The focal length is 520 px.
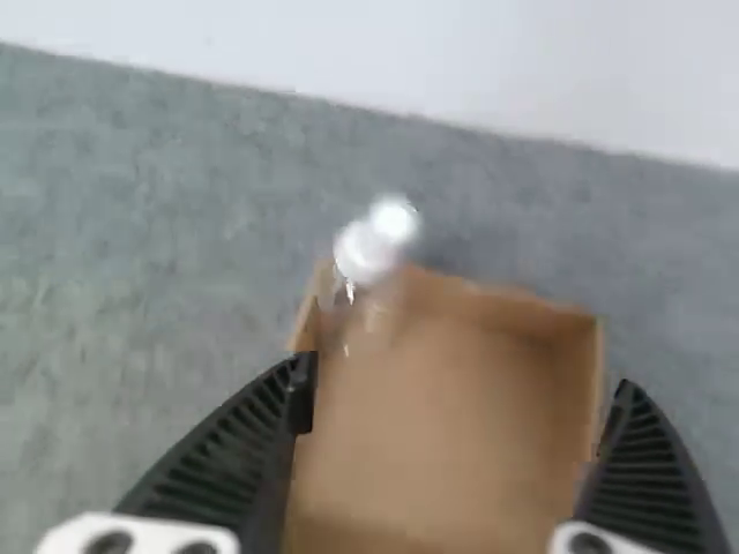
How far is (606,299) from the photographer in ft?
1.480

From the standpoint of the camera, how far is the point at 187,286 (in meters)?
0.411

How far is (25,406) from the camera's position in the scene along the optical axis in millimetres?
352

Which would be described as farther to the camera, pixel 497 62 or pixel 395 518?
pixel 497 62

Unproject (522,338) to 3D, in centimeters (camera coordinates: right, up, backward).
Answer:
(11.2, -4.8, -41.1)

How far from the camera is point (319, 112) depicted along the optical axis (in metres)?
0.506

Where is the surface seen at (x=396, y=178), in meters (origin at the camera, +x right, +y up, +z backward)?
(0.015, 0.093, -0.486)

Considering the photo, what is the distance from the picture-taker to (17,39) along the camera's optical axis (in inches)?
20.04

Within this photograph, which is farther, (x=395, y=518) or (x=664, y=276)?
(x=664, y=276)

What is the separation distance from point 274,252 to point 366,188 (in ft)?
0.344

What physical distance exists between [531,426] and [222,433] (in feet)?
1.071

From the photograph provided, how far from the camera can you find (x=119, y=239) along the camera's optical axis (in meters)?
0.426

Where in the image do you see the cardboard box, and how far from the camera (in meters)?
[570,328], 0.390 meters

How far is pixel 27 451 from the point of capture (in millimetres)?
335

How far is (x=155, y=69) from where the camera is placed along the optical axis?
516 millimetres

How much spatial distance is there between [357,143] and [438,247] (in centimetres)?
12.9

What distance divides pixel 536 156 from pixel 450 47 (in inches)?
5.21
